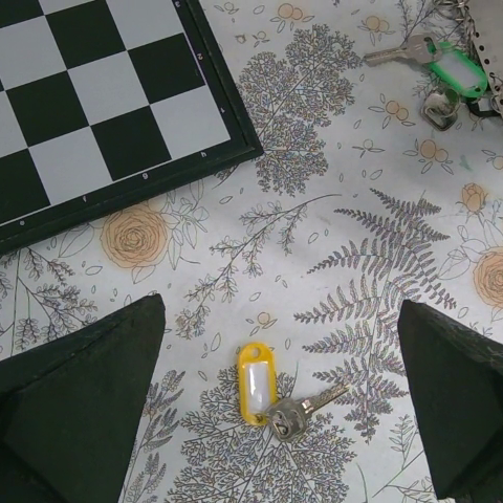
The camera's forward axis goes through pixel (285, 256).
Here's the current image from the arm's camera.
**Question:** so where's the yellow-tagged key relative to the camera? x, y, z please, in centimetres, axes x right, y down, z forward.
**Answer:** (-1.7, 6.9, 26.7)

